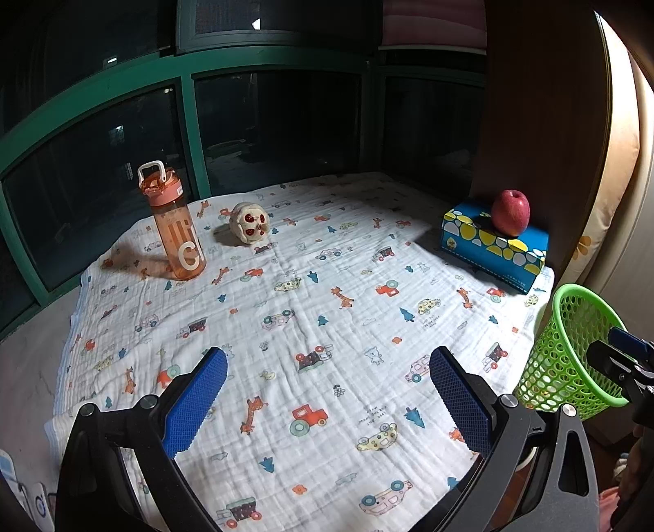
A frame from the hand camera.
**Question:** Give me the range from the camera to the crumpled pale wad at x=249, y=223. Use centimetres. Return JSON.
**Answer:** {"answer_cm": 49.3}

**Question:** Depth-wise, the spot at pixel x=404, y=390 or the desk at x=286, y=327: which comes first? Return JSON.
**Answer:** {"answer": "spot at pixel x=404, y=390"}

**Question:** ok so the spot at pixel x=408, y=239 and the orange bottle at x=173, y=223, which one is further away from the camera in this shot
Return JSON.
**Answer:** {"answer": "spot at pixel x=408, y=239"}

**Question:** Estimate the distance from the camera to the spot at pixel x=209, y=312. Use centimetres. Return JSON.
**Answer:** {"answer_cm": 38.2}

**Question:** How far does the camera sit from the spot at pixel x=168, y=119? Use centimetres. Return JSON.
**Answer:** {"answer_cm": 43.8}

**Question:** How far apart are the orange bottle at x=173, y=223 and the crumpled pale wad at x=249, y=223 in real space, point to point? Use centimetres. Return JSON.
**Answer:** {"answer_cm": 16.1}

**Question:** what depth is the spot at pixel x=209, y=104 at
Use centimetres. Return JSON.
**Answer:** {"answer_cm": 48.5}

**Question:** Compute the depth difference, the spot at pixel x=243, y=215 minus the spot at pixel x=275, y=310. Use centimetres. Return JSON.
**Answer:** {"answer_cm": 10.5}

